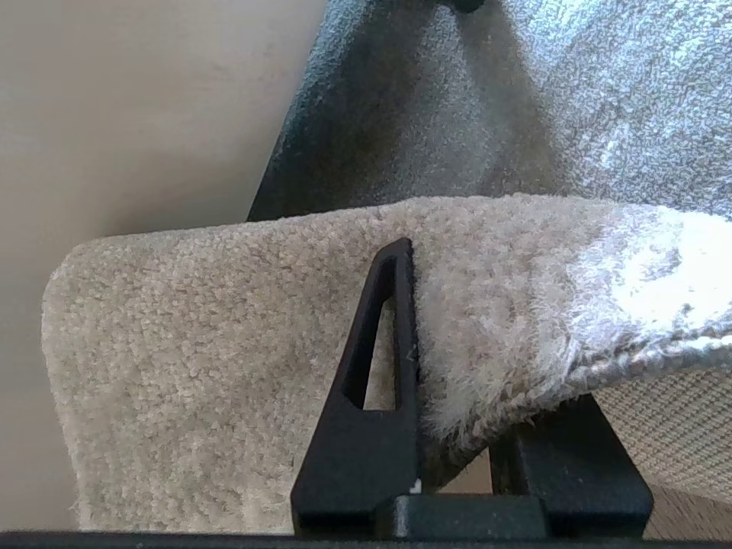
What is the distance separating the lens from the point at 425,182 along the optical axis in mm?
400

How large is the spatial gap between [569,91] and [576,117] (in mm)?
19

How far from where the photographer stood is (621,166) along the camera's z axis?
11.40 inches

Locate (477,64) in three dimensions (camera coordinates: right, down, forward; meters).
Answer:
(0.086, -0.159, 0.362)

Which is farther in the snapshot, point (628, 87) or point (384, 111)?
point (384, 111)

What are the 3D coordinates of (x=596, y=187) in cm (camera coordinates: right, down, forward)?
(14.9, -5.6, 30.0)

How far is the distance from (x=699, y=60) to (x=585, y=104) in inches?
2.58

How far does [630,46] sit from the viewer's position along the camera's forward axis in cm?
28.2

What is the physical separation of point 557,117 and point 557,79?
0.026 metres

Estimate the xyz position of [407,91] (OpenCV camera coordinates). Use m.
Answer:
(0.037, -0.156, 0.413)

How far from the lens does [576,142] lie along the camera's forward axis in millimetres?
308

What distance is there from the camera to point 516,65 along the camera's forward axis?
338 millimetres

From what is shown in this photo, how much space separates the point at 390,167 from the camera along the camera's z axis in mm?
428

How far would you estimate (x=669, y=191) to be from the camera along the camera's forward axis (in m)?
0.273

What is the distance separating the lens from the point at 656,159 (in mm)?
276

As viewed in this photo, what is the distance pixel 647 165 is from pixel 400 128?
0.678 feet

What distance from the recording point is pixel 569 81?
30.9cm

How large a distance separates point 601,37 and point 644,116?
0.059 meters
